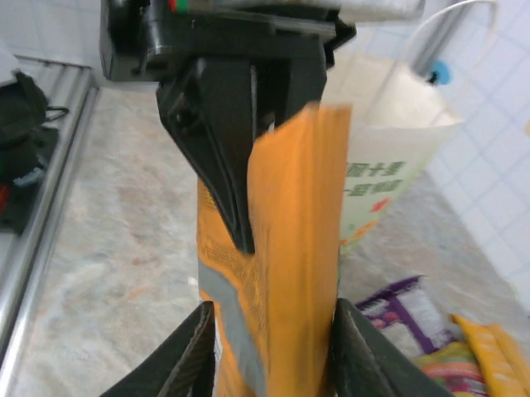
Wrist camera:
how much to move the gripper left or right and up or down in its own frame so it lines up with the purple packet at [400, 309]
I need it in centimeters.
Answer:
Move 17 cm to the right and 24 cm down.
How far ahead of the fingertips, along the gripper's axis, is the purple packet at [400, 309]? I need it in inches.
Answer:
Estimated 10 in.
